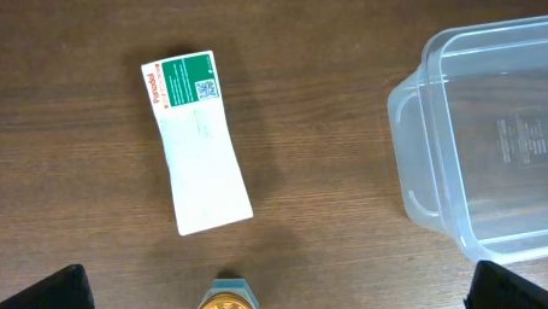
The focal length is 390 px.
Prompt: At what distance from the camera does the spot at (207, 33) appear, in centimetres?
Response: 30.7

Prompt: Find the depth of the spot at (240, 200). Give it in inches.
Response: 10.4

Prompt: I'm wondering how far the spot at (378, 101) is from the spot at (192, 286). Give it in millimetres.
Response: 201

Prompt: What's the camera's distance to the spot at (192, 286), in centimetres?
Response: 28.9

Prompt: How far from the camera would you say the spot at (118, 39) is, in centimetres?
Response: 30.2

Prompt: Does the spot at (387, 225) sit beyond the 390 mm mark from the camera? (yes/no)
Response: no

